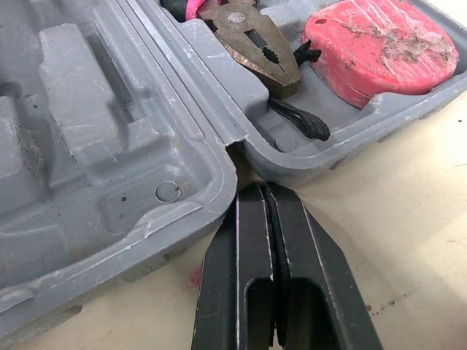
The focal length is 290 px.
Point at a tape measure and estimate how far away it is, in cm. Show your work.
Pixel: (379, 44)
Edges: (312, 63), (446, 32)
Apparent span = sqrt((446 - 312)**2 + (63 - 32)**2) = 138 px
Physical span ~ 5.2 cm
Distance from the camera = focal length * physical span / apparent span = 290 * 5.2 / 138 = 10.9 cm
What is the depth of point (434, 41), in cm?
10.7
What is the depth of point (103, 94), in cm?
10.1
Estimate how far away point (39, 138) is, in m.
0.100
